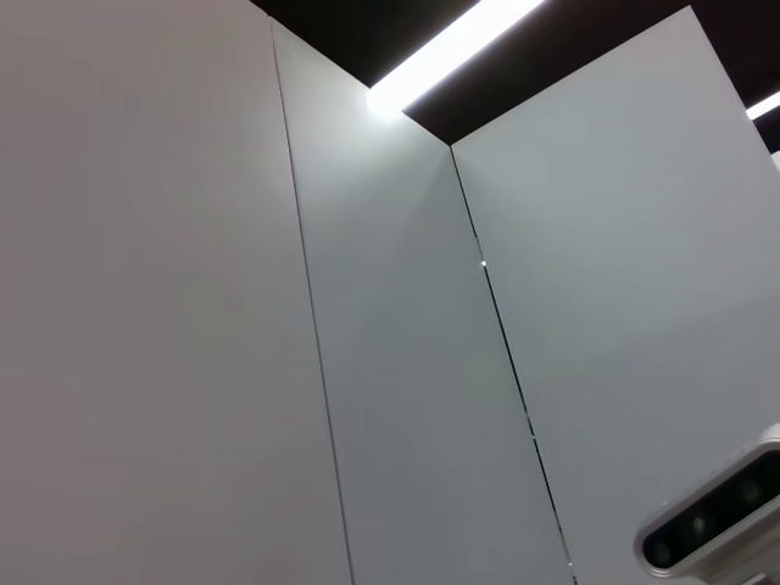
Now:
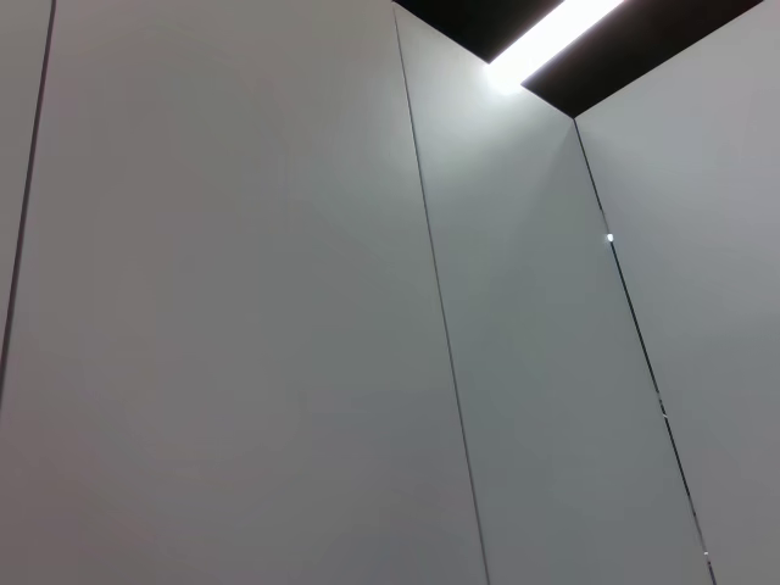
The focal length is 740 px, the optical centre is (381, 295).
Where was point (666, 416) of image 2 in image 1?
[534, 436]
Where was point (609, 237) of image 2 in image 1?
[483, 263]
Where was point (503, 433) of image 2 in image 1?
[379, 462]
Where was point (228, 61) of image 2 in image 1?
[87, 71]
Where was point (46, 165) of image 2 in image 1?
out of view
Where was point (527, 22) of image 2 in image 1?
[407, 49]
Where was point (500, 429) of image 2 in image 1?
[375, 459]
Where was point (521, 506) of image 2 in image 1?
[395, 537]
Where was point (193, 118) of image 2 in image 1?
[44, 130]
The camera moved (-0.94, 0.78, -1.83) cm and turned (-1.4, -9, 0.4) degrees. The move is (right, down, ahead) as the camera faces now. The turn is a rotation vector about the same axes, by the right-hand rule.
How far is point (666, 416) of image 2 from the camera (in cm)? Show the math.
Same point in image 1: (534, 436)
Lens distortion: small
Without the rotation = (534, 436) rotated by (1.4, 9, -0.4) degrees = (660, 422)
Parallax in x = 660 - 666 = -6 px, too small to triangulate
Depth ≈ 104.8 cm
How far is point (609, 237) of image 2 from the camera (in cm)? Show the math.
Same point in image 1: (483, 263)
Lens distortion: small
Without the rotation = (483, 263) rotated by (1.4, 9, -0.4) degrees = (605, 242)
Parallax in y = 242 - 237 = 5 px, too small to triangulate
Depth ≈ 120.5 cm
